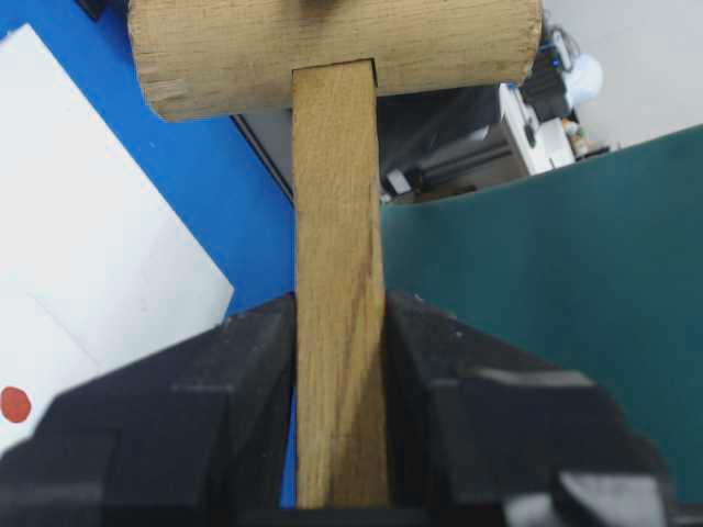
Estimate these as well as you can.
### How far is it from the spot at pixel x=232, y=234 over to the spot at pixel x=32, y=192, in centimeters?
Approximately 19.2 centimeters

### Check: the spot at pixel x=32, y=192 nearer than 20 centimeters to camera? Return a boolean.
False

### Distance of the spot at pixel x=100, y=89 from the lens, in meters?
Approximately 0.470 meters

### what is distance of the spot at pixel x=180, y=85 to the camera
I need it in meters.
Approximately 0.155 meters

